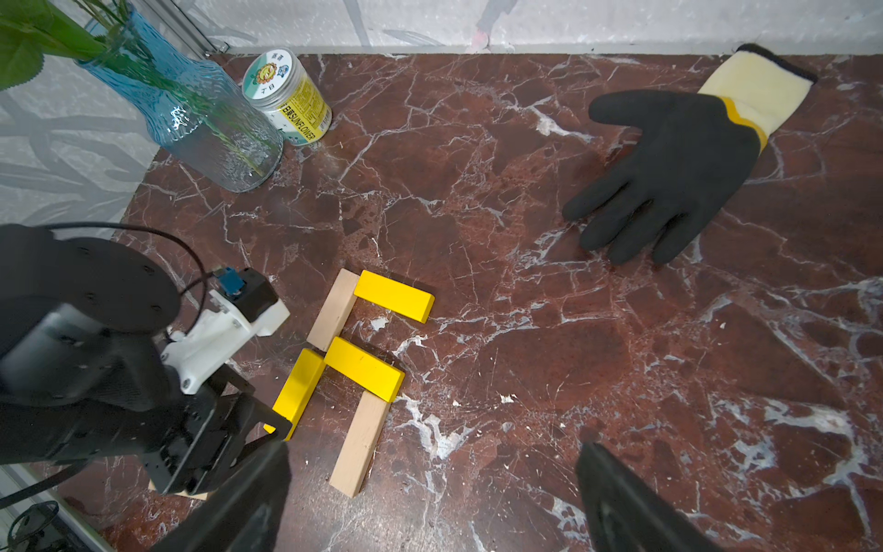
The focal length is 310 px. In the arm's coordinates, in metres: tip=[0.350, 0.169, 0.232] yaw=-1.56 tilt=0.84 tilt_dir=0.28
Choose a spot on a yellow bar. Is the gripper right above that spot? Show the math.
Yellow bar: pixel (400, 297)
Where the gripper would land: (498, 412)
Offset right in the picture ~ -0.099 m
Offset up in the picture ~ 0.109 m
Picture right, in the arm's axes = (cos(yaw), sin(yaw)) = (cos(-1.56), sin(-1.56)) = (0.011, -1.000)
Picture up, in the arm's axes = (-sin(yaw), cos(yaw)) = (1.000, 0.011)
Move = offset right * picture right + offset up * picture up = -0.099 * (0.011, -1.000) + 0.109 * (1.000, 0.011) = (0.108, 0.100) m
New position = tip + move = (0.350, 0.169) + (0.108, 0.100) = (0.458, 0.269) m
Distance to move = sqrt(0.108**2 + 0.100**2) = 0.147 m
Lined up (within 0.02 m)? 0.147 >= 0.02, so no
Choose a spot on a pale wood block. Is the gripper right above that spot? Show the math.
Pale wood block: pixel (369, 418)
Where the gripper would land: (498, 412)
Offset right in the picture ~ -0.128 m
Offset up in the picture ~ -0.008 m
Picture right, in the arm's axes = (cos(yaw), sin(yaw)) = (cos(-1.56), sin(-1.56)) = (0.011, -1.000)
Picture up, in the arm's axes = (-sin(yaw), cos(yaw)) = (1.000, 0.011)
Move = offset right * picture right + offset up * picture up = -0.128 * (0.011, -1.000) + (-0.008) * (1.000, 0.011) = (-0.009, 0.128) m
New position = tip + move = (0.350, 0.169) + (-0.009, 0.128) = (0.341, 0.297) m
Distance to move = sqrt((-0.009)**2 + 0.128**2) = 0.128 m
Lined up (within 0.02 m)? 0.128 >= 0.02, so no
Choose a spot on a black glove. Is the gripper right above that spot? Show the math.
Black glove: pixel (669, 186)
Where the gripper would land: (498, 412)
Offset right in the picture ~ 0.173 m
Offset up in the picture ~ 0.187 m
Picture right, in the arm's axes = (cos(yaw), sin(yaw)) = (cos(-1.56), sin(-1.56)) = (0.011, -1.000)
Picture up, in the arm's axes = (-sin(yaw), cos(yaw)) = (1.000, 0.011)
Move = offset right * picture right + offset up * picture up = 0.173 * (0.011, -1.000) + 0.187 * (1.000, 0.011) = (0.189, -0.171) m
New position = tip + move = (0.350, 0.169) + (0.189, -0.171) = (0.539, -0.002) m
Distance to move = sqrt(0.189**2 + (-0.171)**2) = 0.255 m
Lined up (within 0.02 m)? 0.255 >= 0.02, so no
